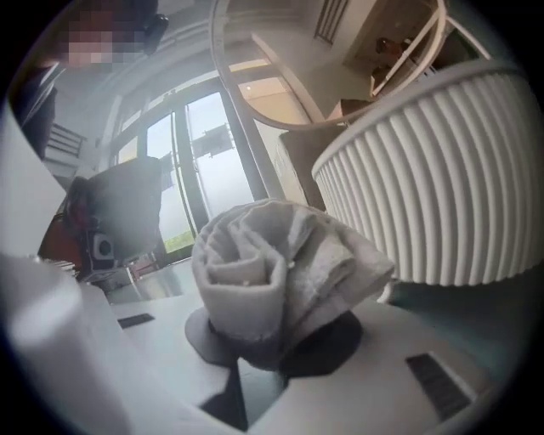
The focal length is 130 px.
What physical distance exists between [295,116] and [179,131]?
1.713 m

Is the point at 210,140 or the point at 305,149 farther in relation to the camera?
the point at 210,140

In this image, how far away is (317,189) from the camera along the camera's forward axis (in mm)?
506

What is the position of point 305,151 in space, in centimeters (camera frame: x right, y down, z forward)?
(13.3, -28.5, 51.3)

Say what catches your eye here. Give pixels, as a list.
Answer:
- cloth (272, 264)

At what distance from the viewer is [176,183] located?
142.5cm

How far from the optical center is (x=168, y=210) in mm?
1415

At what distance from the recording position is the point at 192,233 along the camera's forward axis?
142.5 centimetres

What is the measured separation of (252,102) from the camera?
60.98 inches

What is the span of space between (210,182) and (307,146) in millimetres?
1324

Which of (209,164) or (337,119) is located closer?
(337,119)

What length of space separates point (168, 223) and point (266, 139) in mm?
1703

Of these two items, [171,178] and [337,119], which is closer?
[337,119]

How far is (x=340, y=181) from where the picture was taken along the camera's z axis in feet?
0.451

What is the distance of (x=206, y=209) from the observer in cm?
142.9

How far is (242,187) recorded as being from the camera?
4.841 feet

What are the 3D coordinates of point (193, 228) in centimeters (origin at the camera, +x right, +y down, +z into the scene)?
(-100.3, 13.3, 142.5)

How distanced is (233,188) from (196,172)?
1.782 ft
